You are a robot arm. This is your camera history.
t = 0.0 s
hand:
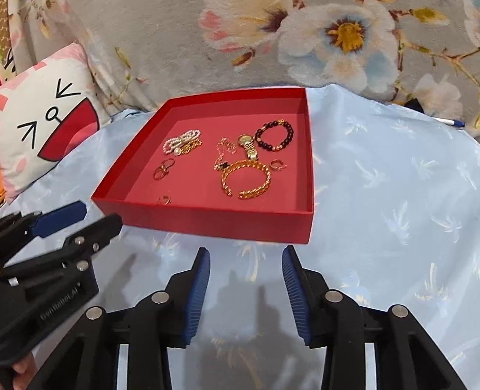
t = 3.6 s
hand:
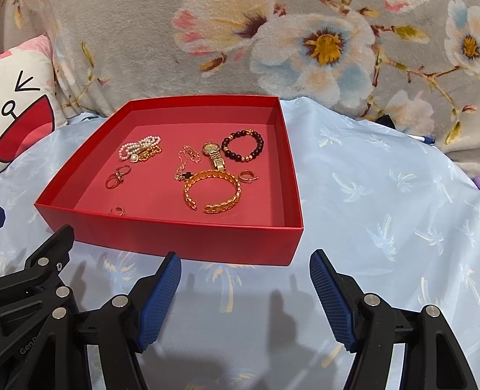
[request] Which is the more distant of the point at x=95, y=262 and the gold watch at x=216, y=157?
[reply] The gold watch at x=216, y=157
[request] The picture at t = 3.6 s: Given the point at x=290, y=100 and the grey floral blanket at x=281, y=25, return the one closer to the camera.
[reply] The grey floral blanket at x=281, y=25
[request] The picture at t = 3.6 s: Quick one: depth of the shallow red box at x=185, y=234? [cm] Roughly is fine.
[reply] ~15 centimeters
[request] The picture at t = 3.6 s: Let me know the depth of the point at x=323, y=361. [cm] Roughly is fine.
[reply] ~11 centimeters
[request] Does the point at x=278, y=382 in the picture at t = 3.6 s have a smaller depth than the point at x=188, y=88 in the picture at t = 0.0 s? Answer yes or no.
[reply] Yes
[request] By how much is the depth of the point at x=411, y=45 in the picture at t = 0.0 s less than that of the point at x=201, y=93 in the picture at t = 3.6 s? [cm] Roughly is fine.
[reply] 17 centimeters
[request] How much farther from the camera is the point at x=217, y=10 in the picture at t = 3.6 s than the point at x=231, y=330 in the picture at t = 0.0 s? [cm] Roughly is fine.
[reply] 13 centimeters
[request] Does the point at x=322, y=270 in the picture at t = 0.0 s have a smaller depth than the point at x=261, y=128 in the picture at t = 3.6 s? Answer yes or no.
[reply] Yes
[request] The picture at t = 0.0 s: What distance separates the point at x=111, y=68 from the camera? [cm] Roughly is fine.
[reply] ~45 centimeters
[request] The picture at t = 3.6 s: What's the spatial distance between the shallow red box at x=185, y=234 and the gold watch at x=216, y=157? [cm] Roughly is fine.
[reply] ~14 centimeters
